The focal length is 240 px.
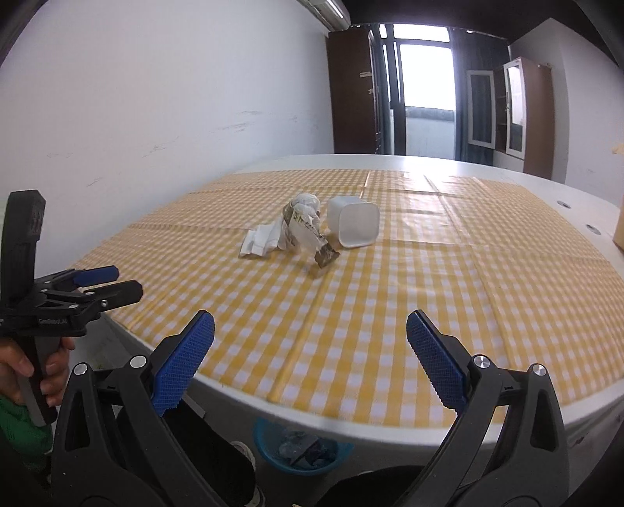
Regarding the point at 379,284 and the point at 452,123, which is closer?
the point at 379,284

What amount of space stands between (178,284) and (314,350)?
8.33 inches

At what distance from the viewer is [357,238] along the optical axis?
332 millimetres

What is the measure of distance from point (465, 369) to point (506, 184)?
2.993 feet

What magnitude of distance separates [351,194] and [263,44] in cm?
124.7

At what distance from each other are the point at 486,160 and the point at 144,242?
366.6 centimetres

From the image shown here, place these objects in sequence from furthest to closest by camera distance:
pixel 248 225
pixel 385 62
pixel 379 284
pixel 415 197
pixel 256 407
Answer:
1. pixel 385 62
2. pixel 415 197
3. pixel 248 225
4. pixel 379 284
5. pixel 256 407

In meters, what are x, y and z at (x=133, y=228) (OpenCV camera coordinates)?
(-0.484, -0.052, 0.528)

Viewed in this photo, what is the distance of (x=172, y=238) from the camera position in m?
0.432

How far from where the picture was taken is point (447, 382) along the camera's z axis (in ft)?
0.223

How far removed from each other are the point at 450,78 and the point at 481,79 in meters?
0.582

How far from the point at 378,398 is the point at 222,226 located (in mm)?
411

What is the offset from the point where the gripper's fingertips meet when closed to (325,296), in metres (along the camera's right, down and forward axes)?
(0.016, 0.016, 0.125)

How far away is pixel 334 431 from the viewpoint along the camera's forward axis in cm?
12.7

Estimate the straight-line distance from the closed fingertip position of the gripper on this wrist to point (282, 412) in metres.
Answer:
0.086

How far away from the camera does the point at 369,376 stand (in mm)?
163

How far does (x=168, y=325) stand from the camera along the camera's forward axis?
0.729 feet

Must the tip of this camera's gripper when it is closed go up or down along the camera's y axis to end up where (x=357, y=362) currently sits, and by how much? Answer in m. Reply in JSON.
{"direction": "down", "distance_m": 0.057}

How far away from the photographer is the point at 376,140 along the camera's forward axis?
7.479 ft

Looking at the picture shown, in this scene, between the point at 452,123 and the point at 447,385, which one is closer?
the point at 447,385

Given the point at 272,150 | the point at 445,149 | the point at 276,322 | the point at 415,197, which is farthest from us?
the point at 445,149

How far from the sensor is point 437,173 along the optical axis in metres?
0.730

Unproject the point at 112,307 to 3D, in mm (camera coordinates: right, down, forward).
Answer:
(-146, 44, 128)

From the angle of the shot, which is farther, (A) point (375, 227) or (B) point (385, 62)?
(B) point (385, 62)

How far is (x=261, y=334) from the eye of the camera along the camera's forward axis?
212 mm

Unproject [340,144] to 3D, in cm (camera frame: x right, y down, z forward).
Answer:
(32.9, -112.2, 244.2)

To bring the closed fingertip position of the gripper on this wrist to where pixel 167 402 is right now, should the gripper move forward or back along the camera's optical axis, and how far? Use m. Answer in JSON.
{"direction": "back", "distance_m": 0.069}
